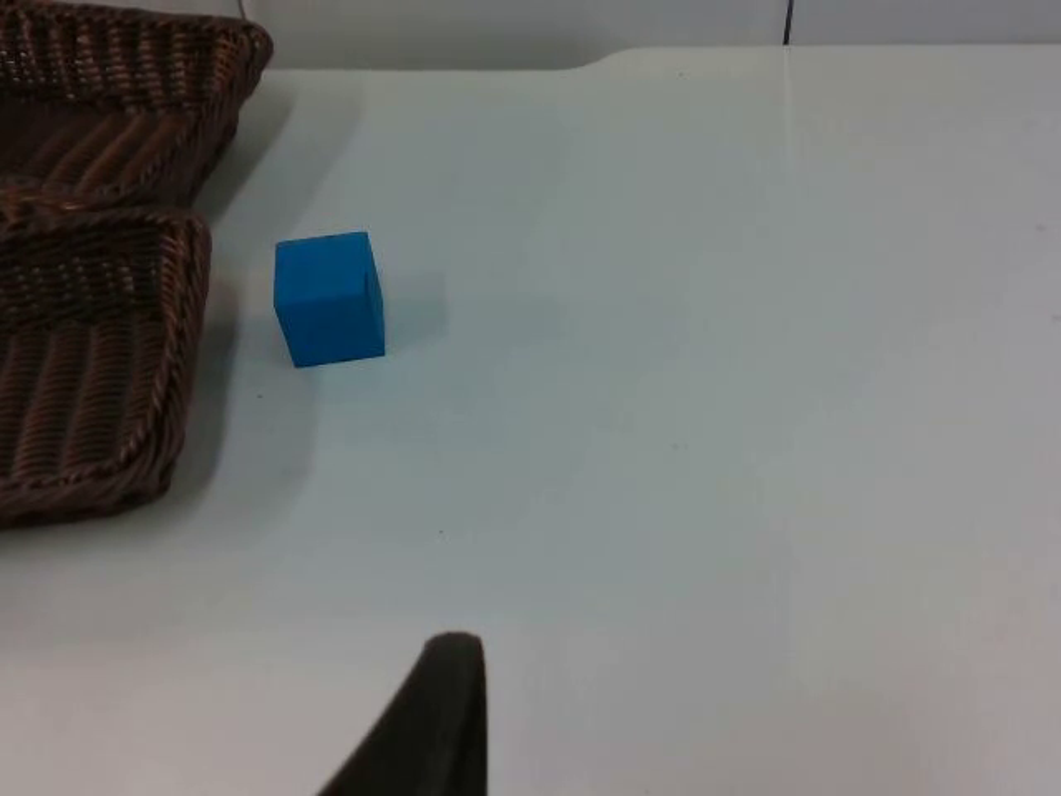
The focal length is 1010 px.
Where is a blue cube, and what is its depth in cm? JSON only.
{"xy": [325, 286], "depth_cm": 52.4}
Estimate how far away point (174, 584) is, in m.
0.471
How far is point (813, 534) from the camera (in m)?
0.465
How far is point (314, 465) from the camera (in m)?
0.512
